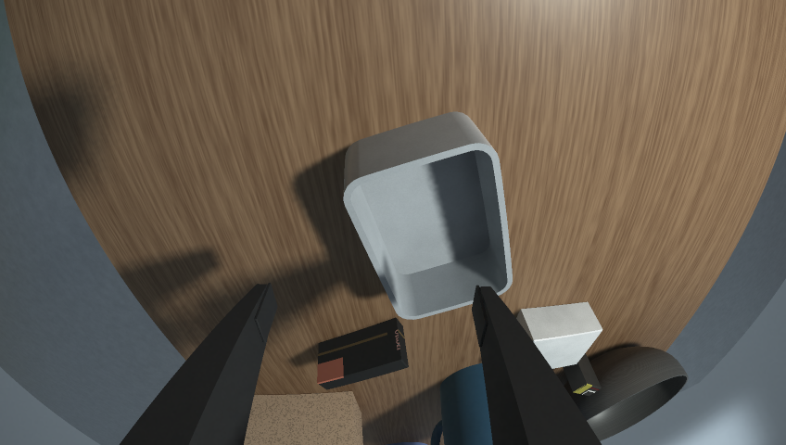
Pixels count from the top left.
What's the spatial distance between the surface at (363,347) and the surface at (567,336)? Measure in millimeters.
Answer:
about 154 millimeters
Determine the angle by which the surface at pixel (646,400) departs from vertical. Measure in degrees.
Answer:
about 10°
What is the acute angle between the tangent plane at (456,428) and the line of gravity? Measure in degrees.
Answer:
about 4°
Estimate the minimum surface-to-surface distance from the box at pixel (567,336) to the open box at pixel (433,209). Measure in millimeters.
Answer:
about 77 millimeters
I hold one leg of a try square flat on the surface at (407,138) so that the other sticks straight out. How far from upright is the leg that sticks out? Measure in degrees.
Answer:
about 90°
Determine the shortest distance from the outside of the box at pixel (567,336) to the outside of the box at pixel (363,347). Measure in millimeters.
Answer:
about 92 millimeters
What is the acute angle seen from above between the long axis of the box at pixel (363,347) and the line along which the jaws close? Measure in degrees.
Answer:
about 24°
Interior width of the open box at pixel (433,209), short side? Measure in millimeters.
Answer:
about 60 millimeters
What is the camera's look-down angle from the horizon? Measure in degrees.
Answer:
about 53°
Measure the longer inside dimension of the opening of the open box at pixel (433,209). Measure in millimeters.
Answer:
about 91 millimeters
